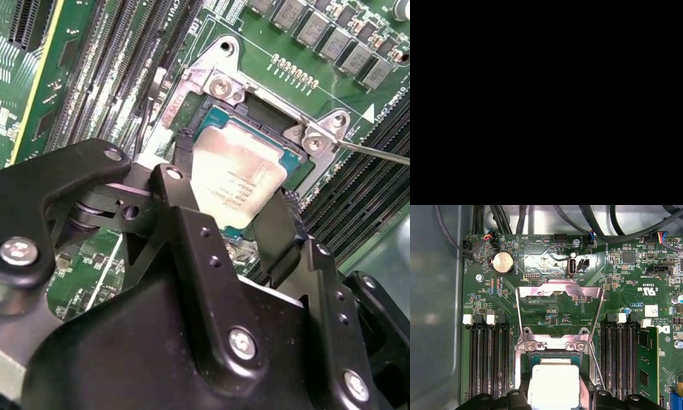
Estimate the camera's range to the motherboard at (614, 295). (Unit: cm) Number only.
17

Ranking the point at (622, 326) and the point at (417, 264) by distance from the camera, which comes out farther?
point at (622, 326)

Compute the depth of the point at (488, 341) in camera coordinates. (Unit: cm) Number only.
16

